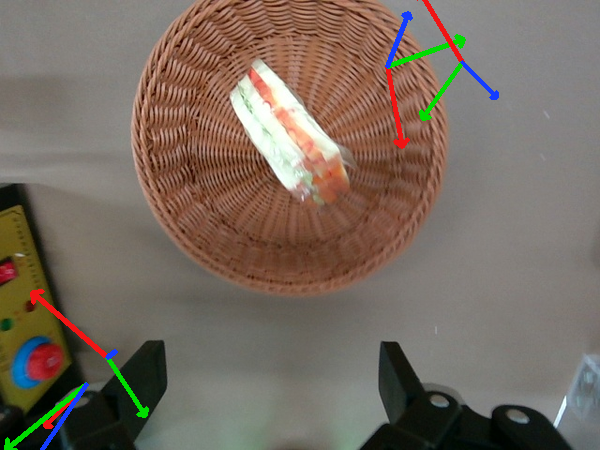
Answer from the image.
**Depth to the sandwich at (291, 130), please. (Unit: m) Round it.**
0.27m.

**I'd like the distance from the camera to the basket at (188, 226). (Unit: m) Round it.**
0.38m.

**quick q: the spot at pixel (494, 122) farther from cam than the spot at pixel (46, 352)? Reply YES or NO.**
NO.

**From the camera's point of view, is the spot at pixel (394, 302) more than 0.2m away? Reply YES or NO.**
YES.

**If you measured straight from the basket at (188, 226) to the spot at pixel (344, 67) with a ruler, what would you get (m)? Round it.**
0.22m.

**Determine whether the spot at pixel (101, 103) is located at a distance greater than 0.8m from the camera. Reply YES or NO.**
NO.

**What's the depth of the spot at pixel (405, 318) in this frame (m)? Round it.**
0.46m.

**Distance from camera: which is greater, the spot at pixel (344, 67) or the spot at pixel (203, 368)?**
The spot at pixel (203, 368).

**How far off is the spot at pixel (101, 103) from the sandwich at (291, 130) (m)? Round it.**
0.24m.

